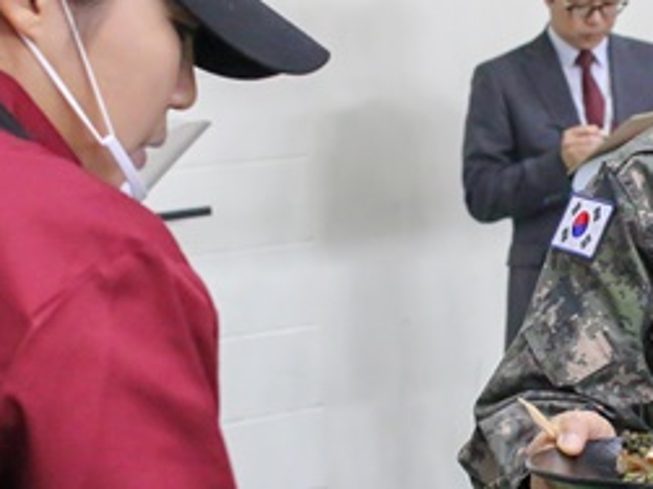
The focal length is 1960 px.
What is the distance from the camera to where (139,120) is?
137 centimetres

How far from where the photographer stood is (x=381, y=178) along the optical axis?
502cm

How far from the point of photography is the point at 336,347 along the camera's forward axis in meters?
5.02

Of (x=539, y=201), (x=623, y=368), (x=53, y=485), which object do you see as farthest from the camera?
(x=539, y=201)

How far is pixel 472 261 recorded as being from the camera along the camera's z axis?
523cm

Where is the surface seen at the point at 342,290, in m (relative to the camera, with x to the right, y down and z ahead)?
(0.04, 0.12, 5.01)

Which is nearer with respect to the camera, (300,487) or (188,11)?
(188,11)

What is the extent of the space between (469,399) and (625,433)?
3.36 m

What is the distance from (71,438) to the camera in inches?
45.8

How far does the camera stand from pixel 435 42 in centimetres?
505

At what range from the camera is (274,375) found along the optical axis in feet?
16.2

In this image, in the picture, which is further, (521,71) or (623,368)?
(521,71)

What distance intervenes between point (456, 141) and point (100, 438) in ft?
13.1

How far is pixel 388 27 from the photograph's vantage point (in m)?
4.97

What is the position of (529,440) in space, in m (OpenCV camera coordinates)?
(0.20, 0.19, 1.90)

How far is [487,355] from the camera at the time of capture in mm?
5292

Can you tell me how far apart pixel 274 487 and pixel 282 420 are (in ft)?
0.56

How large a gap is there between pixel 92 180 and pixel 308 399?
3769mm

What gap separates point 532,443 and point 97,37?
727mm

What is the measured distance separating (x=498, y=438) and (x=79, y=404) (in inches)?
32.7

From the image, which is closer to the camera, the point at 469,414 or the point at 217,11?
the point at 217,11

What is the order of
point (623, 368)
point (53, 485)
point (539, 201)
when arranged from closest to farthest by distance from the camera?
point (53, 485) < point (623, 368) < point (539, 201)

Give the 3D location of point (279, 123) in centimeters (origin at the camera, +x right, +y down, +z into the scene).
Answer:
(-11, -30, 483)
